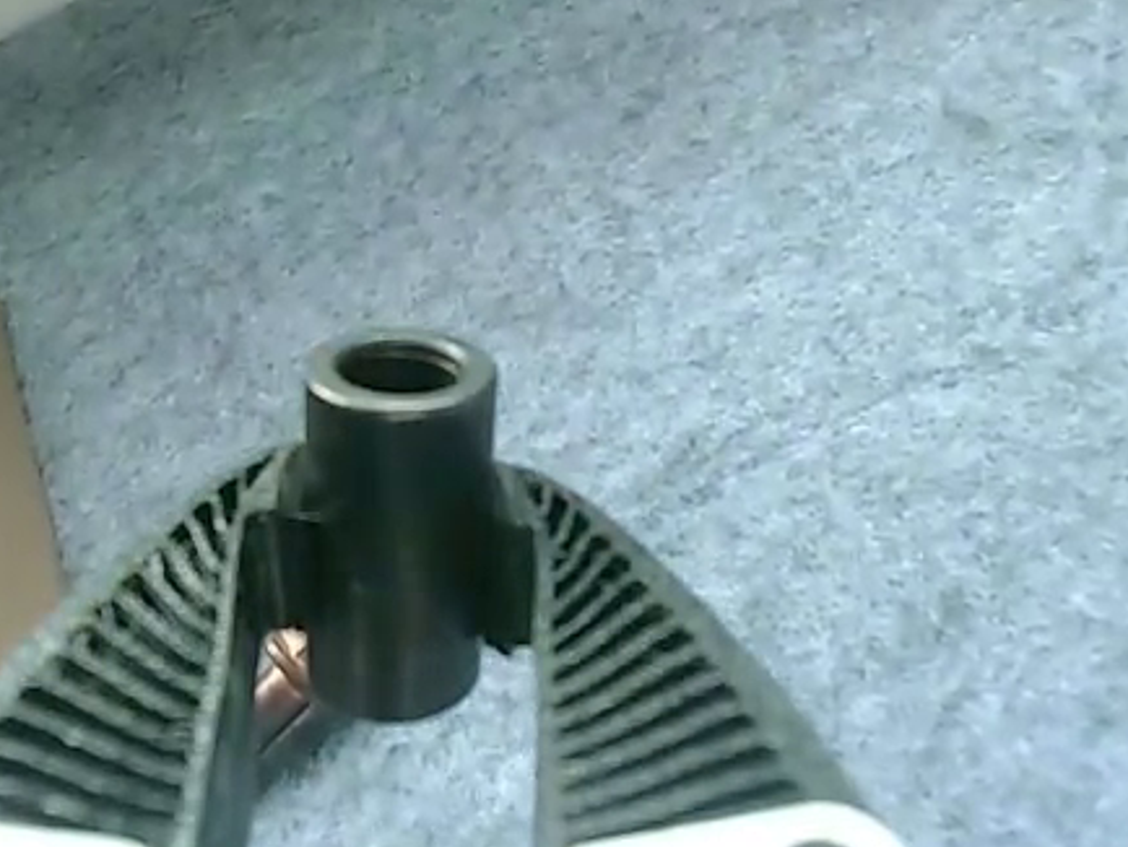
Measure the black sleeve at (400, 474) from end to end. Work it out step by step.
Real size ≈ 3.7 cm
Endpoints: (400, 333), (400, 720)
Size in pixels = 720 − 333 = 387 px
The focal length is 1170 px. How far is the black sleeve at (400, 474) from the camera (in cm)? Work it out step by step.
Distance from the camera = focal length × real size ÷ size in pixels = 1170 × 3.7 ÷ 387 = 11.2 cm
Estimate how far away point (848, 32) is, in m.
0.274
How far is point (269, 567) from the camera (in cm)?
10.7
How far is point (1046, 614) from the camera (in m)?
0.178
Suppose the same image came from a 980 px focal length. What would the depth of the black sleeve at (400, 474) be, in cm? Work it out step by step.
Distance from the camera = focal length × real size ÷ size in pixels = 980 × 3.7 ÷ 387 = 9.4 cm
